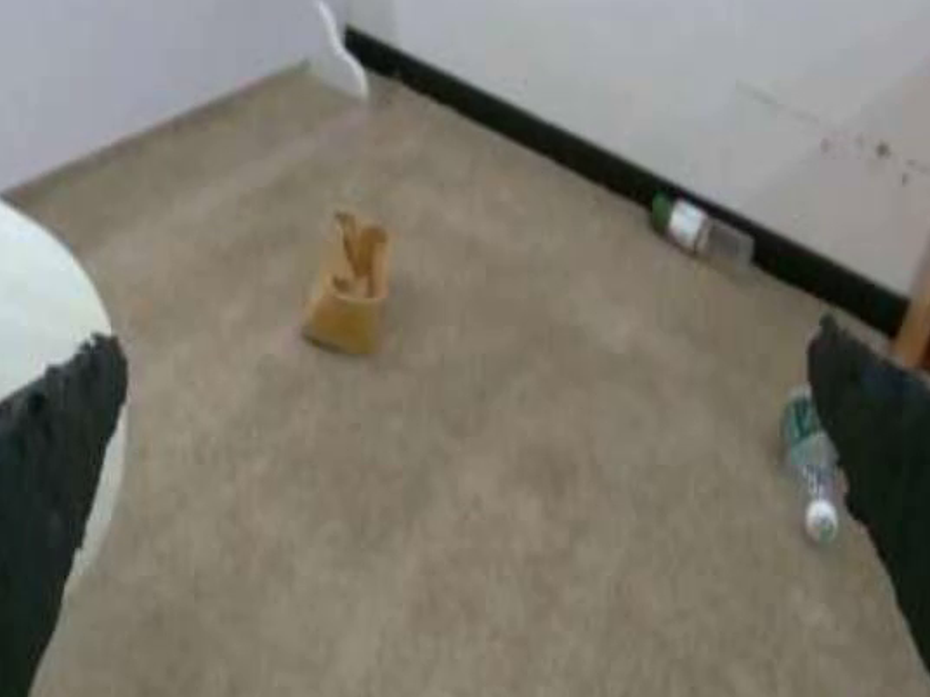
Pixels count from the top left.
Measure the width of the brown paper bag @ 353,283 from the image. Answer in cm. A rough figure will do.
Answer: 9 cm
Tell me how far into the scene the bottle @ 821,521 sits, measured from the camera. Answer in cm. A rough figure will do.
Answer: 94 cm
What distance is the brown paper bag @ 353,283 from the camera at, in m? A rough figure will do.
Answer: 1.05 m
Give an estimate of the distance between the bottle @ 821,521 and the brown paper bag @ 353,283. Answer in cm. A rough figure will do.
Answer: 58 cm
